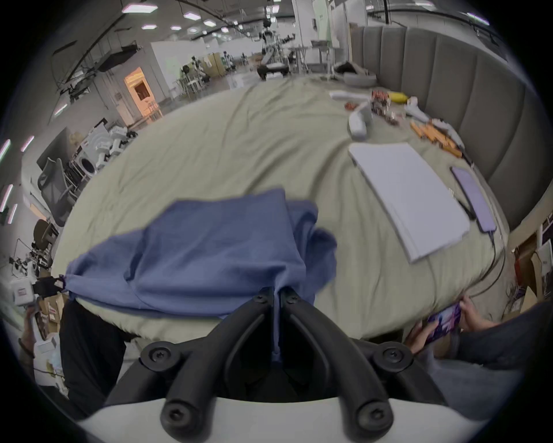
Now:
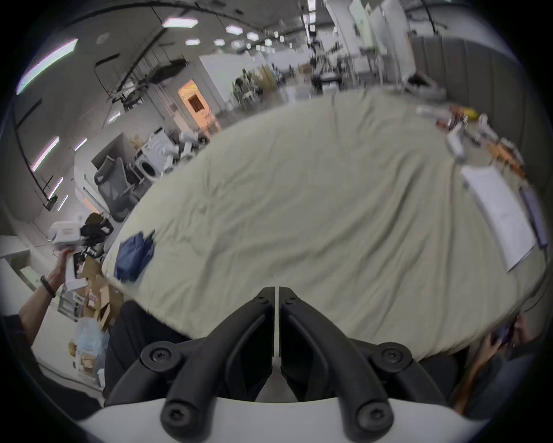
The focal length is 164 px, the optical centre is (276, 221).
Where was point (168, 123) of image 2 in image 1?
[112, 113]
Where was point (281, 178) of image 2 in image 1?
[166, 172]
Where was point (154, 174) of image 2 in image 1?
[93, 170]
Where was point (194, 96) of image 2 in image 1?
[141, 83]
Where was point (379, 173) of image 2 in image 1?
[246, 159]
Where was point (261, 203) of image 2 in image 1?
[146, 198]
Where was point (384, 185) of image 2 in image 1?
[244, 171]
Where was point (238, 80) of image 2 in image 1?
[184, 67]
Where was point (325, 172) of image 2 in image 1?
[199, 163]
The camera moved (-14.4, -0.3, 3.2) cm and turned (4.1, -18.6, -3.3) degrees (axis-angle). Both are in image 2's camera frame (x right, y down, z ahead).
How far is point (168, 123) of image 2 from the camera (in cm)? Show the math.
In image 1: (112, 113)
Lens distortion: too large to triangulate
Estimated depth ≈ 523.7 cm
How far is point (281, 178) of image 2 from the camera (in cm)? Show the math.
In image 1: (166, 172)
Lens distortion: too large to triangulate
Estimated depth ≈ 35.1 cm
